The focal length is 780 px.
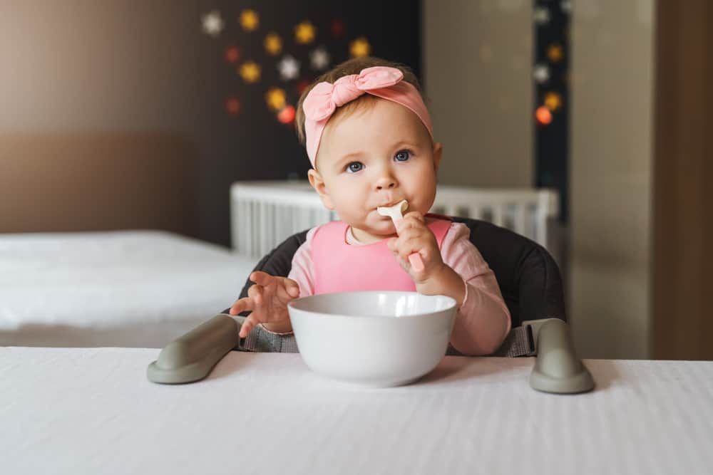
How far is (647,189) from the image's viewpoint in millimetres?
2547

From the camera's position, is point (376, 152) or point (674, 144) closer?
point (376, 152)

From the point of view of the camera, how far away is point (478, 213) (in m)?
2.14

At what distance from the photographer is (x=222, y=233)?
3793 mm

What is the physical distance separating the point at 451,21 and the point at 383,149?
337 centimetres

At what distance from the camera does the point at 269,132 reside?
3.82m

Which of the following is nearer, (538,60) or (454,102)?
(538,60)

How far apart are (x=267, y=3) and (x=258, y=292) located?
333 cm

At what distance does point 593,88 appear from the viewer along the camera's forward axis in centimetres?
282

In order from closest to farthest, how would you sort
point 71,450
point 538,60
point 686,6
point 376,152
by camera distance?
point 71,450 → point 376,152 → point 686,6 → point 538,60

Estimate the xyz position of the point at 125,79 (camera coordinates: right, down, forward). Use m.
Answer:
(-1.05, -0.72, 3.54)

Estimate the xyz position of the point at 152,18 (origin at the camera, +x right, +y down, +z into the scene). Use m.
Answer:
(-0.93, -1.00, 3.55)

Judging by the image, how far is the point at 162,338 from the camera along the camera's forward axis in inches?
60.7

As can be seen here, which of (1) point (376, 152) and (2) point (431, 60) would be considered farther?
(2) point (431, 60)

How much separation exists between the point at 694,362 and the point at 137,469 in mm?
440

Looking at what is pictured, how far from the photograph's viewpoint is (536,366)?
22.7 inches

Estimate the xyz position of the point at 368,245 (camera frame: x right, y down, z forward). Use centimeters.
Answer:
(1, 1, 76)

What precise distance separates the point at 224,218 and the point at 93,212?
1.99 ft

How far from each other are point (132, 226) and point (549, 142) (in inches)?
75.2

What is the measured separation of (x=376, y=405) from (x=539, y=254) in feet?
1.28

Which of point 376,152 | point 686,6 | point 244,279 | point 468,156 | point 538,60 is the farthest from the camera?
point 468,156

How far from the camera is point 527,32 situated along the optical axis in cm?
323

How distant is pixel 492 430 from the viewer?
472 millimetres
